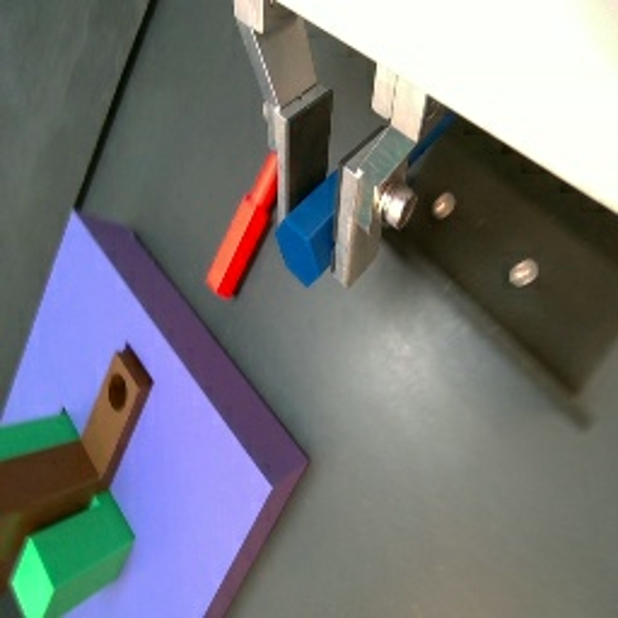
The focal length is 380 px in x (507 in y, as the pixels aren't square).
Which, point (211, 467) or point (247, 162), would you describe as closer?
point (211, 467)

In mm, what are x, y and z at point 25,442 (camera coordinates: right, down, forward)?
(-190, 68, 257)

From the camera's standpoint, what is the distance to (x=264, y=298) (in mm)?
280

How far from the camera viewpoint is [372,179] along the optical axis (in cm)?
11.2

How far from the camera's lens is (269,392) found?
0.904ft

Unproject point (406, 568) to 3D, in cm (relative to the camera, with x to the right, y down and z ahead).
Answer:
(6.4, 11.8, 23.0)

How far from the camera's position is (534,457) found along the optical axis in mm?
202

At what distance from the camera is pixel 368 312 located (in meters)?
0.245

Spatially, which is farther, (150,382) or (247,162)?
(247,162)

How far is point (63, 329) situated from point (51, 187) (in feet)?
0.416

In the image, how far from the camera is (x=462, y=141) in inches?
8.49

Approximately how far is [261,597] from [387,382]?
152mm

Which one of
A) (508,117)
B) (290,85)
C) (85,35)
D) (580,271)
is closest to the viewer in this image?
(508,117)

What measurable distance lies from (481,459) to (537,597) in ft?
0.190

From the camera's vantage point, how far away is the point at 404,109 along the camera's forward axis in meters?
0.101

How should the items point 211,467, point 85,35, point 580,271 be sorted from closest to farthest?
point 580,271 → point 211,467 → point 85,35

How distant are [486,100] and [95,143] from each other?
1.243 ft

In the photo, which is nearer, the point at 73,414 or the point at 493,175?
the point at 493,175

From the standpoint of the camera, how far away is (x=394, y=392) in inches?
9.31

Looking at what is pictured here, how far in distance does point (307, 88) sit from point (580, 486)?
0.656 ft

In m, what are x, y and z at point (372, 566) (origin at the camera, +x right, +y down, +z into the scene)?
(0.045, 0.121, 0.239)

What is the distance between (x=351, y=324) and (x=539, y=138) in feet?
0.617

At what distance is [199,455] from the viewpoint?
0.235 meters
